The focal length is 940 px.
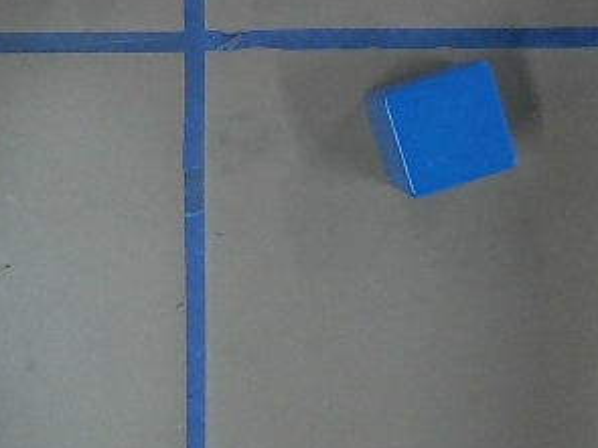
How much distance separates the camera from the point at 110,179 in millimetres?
459

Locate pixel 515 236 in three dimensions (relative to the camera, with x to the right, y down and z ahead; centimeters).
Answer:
(10.8, 0.6, 48.4)

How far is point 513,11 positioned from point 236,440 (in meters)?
0.255

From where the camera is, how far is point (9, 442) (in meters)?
0.472

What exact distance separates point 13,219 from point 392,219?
18.8 centimetres

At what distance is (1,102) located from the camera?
447 millimetres

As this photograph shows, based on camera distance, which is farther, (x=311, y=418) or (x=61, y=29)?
(x=311, y=418)

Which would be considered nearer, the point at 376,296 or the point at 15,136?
the point at 15,136

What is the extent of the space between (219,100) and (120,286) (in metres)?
0.105

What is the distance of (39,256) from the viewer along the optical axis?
0.460m

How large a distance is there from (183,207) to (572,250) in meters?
0.196

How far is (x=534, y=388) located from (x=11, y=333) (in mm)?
267

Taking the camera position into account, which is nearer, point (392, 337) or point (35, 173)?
point (35, 173)

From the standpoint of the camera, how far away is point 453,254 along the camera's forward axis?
0.482 metres

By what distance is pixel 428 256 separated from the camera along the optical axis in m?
0.481

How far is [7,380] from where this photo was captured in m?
0.468

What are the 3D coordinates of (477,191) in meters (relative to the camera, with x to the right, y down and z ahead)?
(0.088, -0.016, 0.479)

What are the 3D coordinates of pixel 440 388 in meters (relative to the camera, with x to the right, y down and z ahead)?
(0.072, 0.084, 0.492)

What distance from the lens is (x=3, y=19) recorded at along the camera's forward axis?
44.2 cm

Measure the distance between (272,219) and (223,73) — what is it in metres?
0.076

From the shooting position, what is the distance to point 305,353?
0.482 metres
